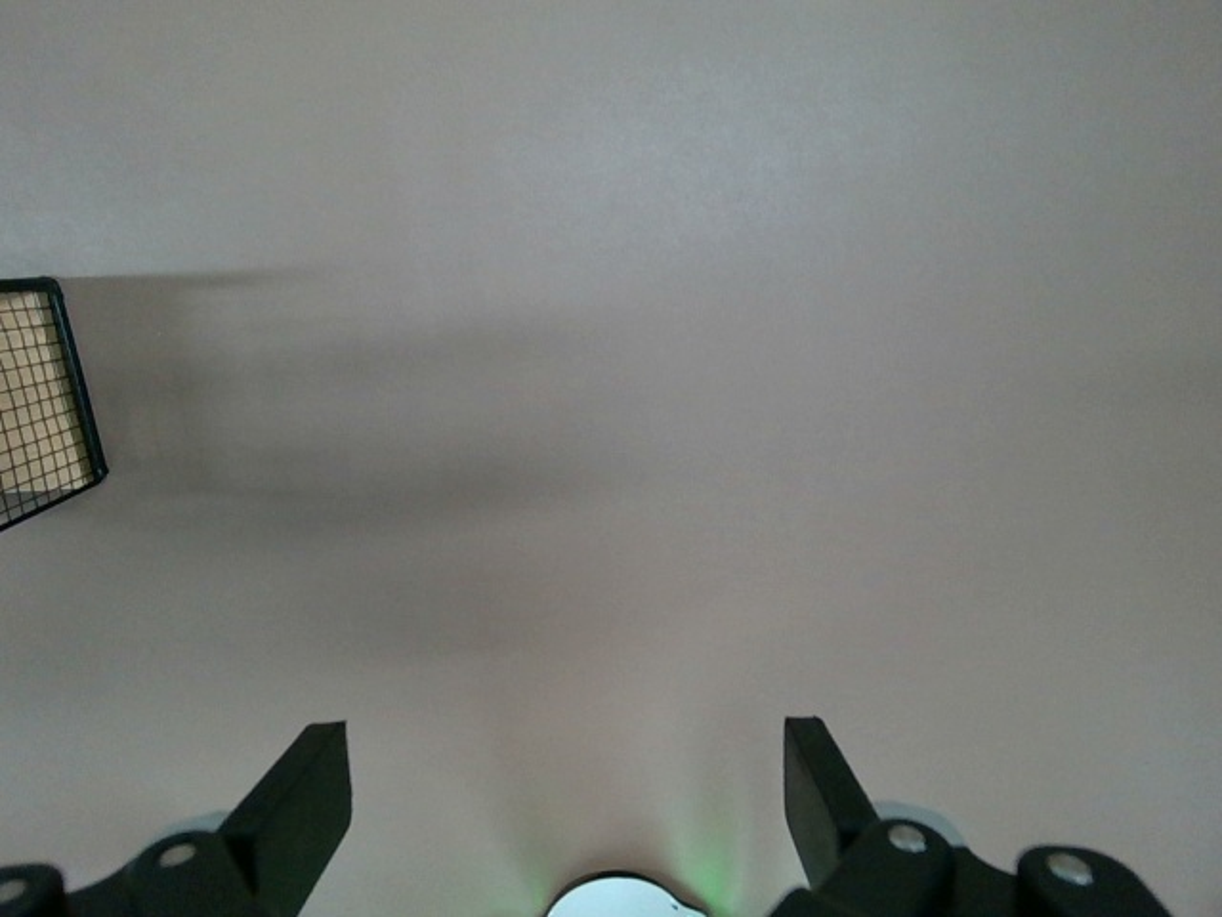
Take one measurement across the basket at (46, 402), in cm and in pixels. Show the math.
True size ≈ 17.2 cm
Edges: (53, 279), (53, 505)
Size in the image = 505 - 279 = 226 px
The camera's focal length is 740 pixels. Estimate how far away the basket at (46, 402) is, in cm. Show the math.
Depth = focal length * true size / size in the image = 740 * 17.2 / 226 = 56.3 cm
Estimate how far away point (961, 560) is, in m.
0.642
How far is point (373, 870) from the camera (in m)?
0.711
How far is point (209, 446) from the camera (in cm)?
58.6
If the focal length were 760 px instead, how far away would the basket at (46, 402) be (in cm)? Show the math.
Depth = focal length * true size / size in the image = 760 * 17.2 / 226 = 57.8 cm
